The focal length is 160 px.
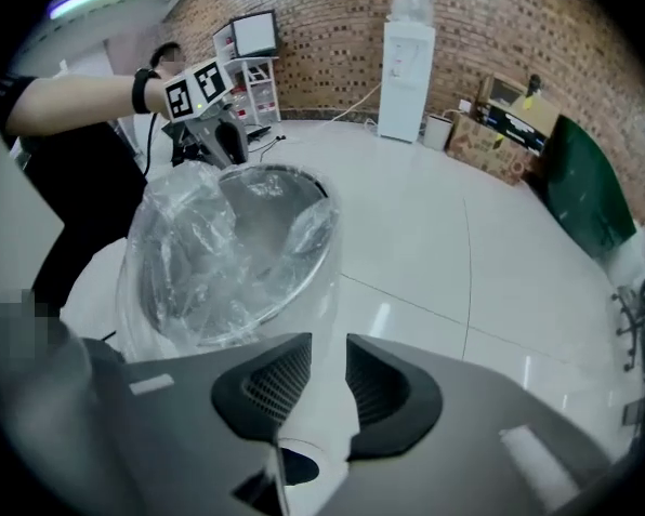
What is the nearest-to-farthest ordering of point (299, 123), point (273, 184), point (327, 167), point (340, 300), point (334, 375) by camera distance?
point (273, 184)
point (334, 375)
point (340, 300)
point (327, 167)
point (299, 123)

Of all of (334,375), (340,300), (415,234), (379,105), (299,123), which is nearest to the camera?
(334,375)

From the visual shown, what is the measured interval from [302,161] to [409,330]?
94.6cm

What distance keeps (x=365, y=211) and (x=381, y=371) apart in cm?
58.5

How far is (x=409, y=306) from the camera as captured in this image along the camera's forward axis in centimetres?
38.8

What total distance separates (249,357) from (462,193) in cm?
102.1

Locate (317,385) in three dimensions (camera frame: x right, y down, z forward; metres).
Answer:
(-0.014, 0.285, 0.311)

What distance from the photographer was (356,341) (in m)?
0.10

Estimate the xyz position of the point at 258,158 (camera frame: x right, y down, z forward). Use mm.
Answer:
(-428, -650, 937)

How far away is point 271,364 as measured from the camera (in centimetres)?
6.7

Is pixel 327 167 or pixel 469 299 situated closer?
pixel 469 299

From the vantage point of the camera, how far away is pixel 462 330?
13.14 inches

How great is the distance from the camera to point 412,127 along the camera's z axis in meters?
0.87

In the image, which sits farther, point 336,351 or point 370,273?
point 370,273

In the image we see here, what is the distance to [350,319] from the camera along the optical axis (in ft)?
1.27

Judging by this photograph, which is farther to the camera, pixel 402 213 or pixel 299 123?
pixel 299 123

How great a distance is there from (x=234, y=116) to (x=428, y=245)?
62.6cm

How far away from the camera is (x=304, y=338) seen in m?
0.10

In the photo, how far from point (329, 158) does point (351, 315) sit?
0.86 metres

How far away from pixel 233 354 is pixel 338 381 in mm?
342

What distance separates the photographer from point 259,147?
105.8cm

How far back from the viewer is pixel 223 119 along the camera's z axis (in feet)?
0.69

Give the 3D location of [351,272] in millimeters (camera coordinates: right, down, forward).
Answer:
(81, 40, 457)
